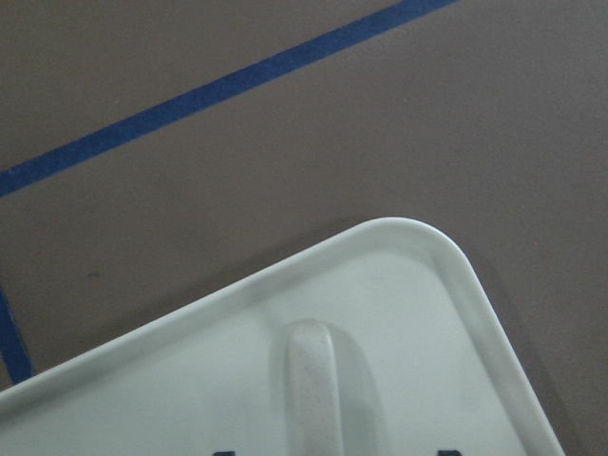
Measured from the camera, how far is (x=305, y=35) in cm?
19.8

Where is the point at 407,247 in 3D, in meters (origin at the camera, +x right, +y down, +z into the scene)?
(0.043, 0.007, 0.186)

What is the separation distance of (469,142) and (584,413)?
0.12m

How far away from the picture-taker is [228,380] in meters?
0.18

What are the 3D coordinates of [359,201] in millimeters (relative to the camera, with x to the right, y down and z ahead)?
(24, -12, 191)

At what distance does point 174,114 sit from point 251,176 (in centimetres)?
4.3

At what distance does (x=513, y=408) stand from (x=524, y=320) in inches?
1.42

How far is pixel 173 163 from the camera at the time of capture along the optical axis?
19.0 centimetres

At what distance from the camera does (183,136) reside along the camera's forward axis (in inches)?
7.52

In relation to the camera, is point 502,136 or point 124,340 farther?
point 502,136

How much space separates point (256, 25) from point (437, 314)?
14.9cm

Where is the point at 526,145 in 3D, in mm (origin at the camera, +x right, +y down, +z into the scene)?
(99, -38, 197)

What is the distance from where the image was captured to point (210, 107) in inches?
7.59

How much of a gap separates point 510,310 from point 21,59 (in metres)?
0.24

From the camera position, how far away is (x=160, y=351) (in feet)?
0.59

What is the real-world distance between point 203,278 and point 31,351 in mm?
75

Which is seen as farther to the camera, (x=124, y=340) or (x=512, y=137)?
(x=512, y=137)

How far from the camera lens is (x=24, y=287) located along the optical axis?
18.2 cm

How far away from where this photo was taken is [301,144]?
193mm

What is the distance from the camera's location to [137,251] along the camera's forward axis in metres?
0.18
